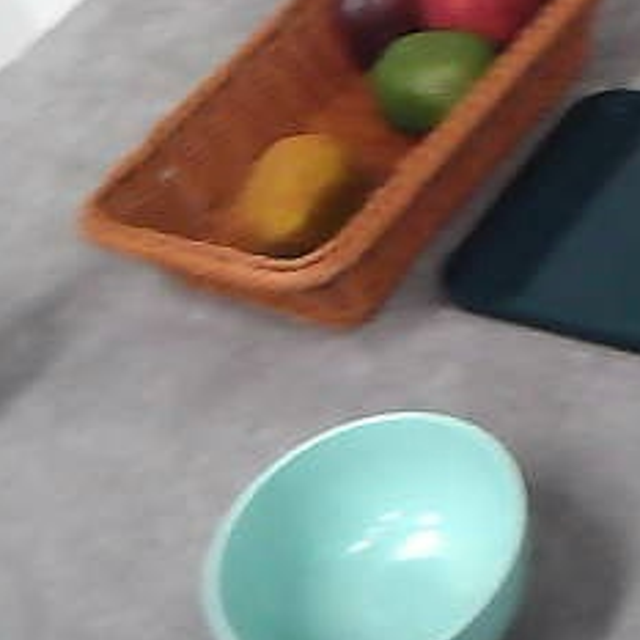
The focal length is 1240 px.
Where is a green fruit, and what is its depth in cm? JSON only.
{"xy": [427, 70], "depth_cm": 63.8}
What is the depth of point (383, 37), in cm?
69.7
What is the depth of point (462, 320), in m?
0.589
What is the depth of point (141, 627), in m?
0.528
